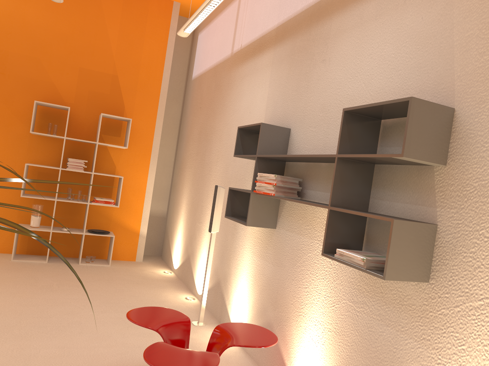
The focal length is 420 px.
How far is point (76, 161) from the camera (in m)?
5.571
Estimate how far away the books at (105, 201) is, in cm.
568.8
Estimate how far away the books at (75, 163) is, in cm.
556.9
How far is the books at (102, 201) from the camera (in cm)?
568.3
